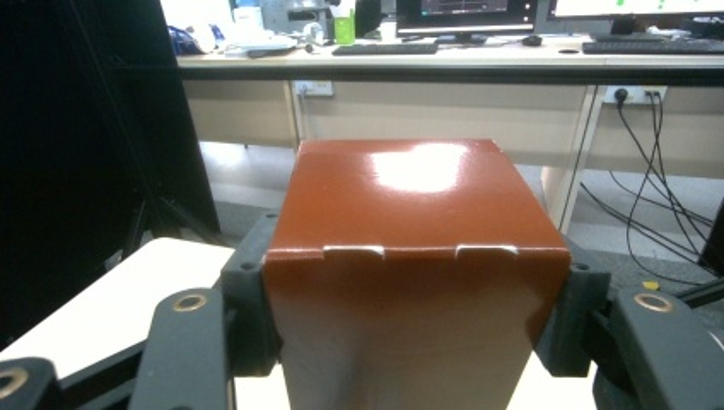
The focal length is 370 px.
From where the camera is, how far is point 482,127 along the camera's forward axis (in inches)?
58.74

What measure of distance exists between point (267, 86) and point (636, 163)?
150.0 cm

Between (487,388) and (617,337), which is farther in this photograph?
(487,388)

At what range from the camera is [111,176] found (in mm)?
1353

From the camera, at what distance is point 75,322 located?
479 millimetres

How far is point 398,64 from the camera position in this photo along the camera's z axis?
996mm

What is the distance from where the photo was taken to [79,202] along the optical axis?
1.246 meters

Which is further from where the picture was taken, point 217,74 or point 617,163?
point 617,163

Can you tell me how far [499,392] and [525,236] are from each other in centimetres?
4.4

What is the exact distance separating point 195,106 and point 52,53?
0.717 metres

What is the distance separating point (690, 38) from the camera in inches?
51.28

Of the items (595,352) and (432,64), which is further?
(432,64)

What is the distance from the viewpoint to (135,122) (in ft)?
4.299

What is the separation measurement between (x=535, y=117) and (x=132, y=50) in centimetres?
142.2

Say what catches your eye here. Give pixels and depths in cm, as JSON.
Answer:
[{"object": "carton", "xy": [417, 212], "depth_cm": 7.7}]

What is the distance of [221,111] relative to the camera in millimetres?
1791

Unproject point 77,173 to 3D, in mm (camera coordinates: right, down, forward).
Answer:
(-948, -108, 1229)

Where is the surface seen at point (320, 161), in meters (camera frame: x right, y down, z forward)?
(-0.011, -0.012, 0.097)
